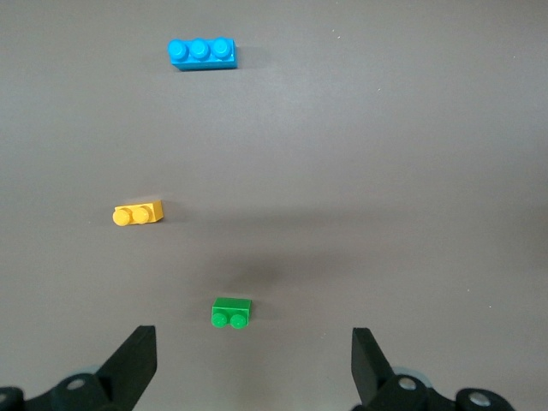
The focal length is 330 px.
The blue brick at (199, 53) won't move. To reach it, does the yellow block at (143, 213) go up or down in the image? up
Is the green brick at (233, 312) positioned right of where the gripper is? No
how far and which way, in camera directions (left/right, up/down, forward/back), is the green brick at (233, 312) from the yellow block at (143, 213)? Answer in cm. 13.5 to the right, 16.7 down and 4.3 forward
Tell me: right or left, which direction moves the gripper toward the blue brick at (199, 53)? left
